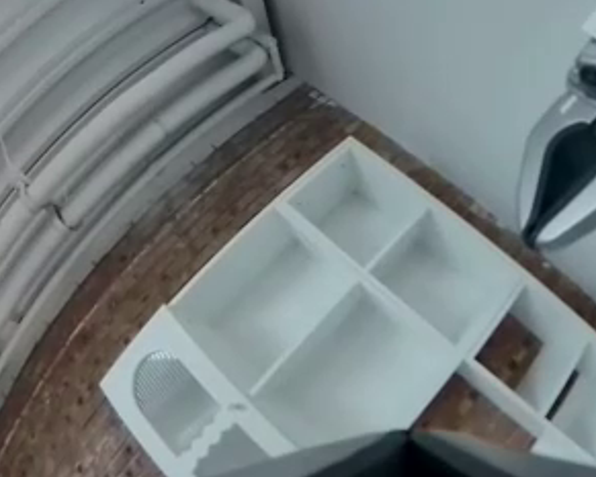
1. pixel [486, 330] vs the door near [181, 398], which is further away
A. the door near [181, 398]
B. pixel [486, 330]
A.
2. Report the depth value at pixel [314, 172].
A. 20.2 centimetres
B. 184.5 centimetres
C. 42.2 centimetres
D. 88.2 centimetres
D.
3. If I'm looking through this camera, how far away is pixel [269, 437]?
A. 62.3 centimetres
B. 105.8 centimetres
A.
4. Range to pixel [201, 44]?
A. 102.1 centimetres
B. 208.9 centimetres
A.
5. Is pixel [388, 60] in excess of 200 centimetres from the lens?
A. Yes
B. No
B.
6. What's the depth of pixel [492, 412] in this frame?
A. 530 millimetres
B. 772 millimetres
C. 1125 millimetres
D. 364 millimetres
B.
